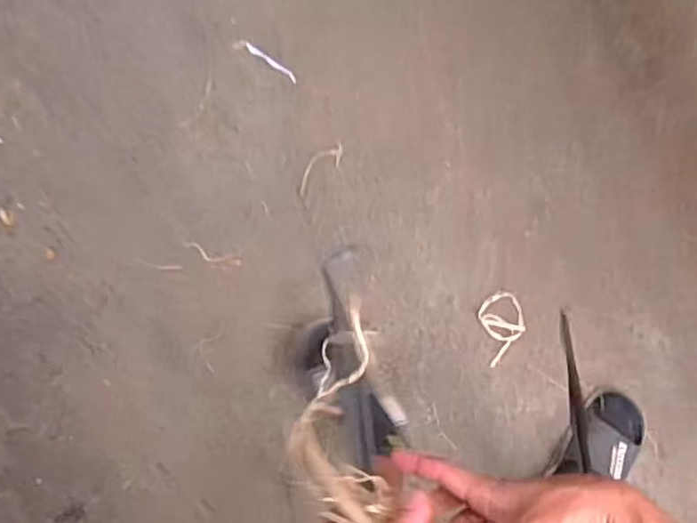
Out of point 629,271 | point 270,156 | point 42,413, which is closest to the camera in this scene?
point 629,271

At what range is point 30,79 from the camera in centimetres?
129.1

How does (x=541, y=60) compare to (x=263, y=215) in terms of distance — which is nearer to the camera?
(x=541, y=60)

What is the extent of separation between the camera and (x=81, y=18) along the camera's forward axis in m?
1.254

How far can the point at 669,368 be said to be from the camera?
108.1 centimetres

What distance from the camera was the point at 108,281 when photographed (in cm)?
128.0

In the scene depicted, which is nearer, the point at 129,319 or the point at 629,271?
the point at 629,271

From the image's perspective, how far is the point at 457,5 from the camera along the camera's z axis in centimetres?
110.8

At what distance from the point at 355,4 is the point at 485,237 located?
1.497 ft

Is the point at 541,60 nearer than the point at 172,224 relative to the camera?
Yes

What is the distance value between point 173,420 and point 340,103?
65.5cm

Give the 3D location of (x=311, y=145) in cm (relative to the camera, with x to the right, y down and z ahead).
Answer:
(-6.3, -20.1, 118.4)

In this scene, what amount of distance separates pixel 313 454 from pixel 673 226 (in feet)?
2.615

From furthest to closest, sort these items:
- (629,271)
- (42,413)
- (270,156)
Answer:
(42,413) → (270,156) → (629,271)

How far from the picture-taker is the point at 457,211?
1.149m

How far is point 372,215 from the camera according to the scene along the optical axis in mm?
1181

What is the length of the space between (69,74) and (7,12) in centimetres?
16.2

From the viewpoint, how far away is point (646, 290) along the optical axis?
3.557 ft

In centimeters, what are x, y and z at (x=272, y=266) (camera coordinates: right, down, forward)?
(-13.5, 0.9, 122.3)

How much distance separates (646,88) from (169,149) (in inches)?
32.33

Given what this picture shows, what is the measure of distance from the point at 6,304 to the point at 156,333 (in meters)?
0.297

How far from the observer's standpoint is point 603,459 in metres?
1.066

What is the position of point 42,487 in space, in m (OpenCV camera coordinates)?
(-0.588, 0.435, 1.349)
